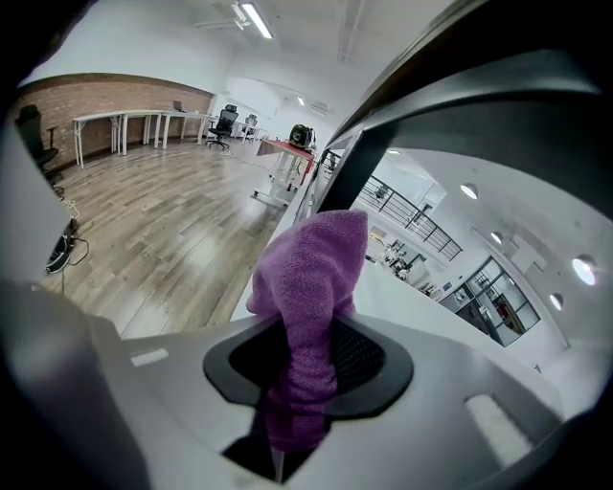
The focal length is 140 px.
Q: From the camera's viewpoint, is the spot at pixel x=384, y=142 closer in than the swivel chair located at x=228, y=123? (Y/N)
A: Y
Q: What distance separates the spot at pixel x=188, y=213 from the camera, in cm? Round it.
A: 114 centimeters
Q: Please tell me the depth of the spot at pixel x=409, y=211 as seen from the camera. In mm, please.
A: 4142 millimeters
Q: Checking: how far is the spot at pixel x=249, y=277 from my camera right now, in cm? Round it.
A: 97 centimeters
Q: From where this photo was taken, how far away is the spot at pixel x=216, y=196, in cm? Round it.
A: 155 centimeters
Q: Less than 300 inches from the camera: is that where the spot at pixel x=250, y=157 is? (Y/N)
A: Y
